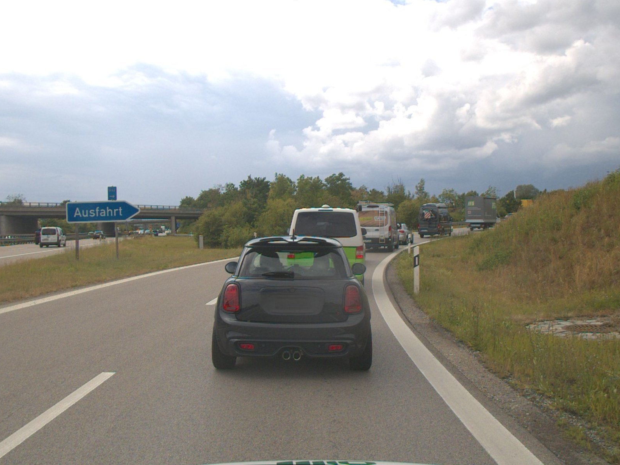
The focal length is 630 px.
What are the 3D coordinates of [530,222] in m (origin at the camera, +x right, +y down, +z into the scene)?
(8.74, -0.37, 25.08)

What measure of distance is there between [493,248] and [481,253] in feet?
2.72

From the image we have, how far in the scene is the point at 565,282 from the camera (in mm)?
14397

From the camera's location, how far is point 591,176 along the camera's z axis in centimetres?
2510

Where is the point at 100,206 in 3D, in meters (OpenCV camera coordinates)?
(-10.11, -1.21, 29.90)

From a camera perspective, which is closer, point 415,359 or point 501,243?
point 415,359

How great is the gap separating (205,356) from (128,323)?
308cm

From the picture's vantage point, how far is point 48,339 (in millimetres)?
8594

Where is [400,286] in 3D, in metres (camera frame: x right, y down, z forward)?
(2.45, 1.37, 16.94)

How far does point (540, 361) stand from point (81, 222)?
26839mm

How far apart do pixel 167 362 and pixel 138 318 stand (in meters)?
3.71

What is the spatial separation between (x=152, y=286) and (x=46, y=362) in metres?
8.82

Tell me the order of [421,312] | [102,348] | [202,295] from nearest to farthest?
[102,348] < [421,312] < [202,295]

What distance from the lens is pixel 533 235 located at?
23.1 meters

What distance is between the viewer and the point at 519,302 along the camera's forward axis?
14.1 meters

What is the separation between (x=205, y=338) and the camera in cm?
864

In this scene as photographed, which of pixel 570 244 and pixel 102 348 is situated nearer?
pixel 102 348

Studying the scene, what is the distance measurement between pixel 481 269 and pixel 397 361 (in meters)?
16.2

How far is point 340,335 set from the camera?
249 inches

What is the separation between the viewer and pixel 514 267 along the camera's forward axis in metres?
20.1

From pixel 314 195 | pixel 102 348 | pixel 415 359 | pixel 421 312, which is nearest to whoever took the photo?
pixel 415 359

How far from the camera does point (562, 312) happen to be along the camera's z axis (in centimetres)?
1128

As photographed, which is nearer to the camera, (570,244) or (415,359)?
(415,359)
